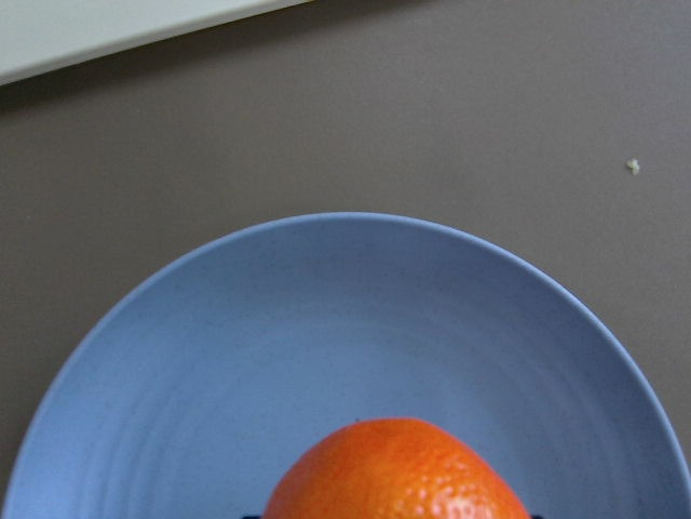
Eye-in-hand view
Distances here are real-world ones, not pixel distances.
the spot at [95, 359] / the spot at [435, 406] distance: 12.4 cm
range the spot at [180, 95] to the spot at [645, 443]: 22.3 cm
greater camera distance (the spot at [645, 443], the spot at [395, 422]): the spot at [645, 443]
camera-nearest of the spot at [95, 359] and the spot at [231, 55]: the spot at [95, 359]
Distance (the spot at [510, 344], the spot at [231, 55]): 16.5 cm
